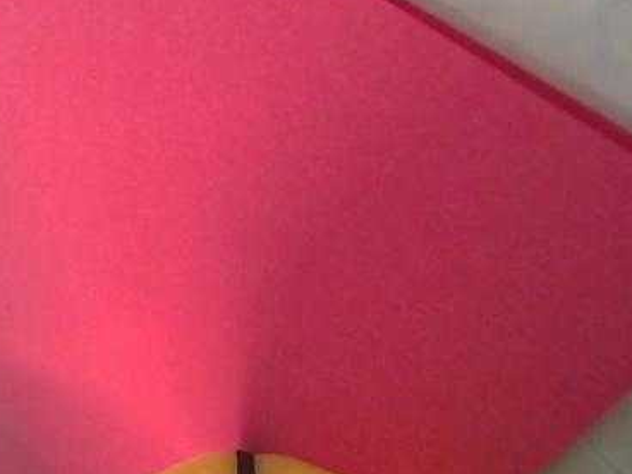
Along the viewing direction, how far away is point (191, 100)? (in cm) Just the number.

7.7

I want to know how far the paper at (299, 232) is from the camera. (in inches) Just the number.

2.9

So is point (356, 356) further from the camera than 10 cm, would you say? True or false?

False

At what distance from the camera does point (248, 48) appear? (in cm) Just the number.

7.0

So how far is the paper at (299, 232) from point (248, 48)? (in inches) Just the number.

0.8

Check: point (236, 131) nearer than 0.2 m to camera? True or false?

True

